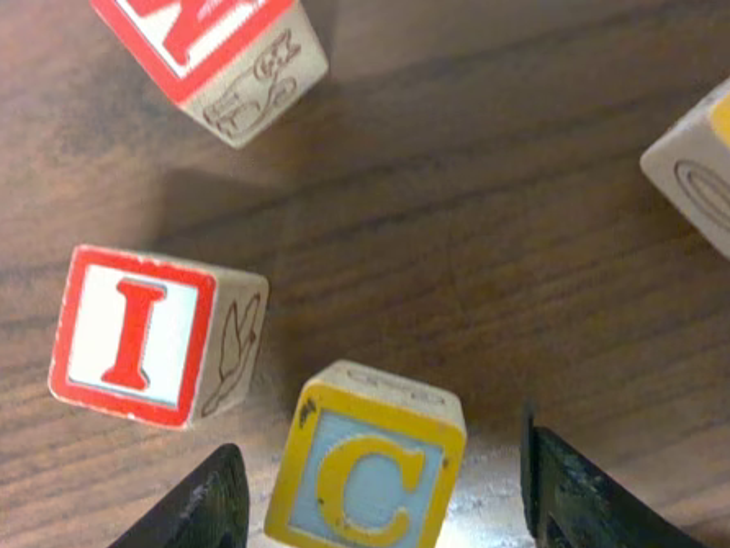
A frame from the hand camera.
In standard pixel coordinates, does the yellow-topped cube at [378, 434] have a smaller x-coordinate than the red-lettered cube at [156, 345]? No
If the yellow-topped cube at [378, 434] were slid straight toward the red-lettered cube at [156, 345], would it move left or right across the image? Left
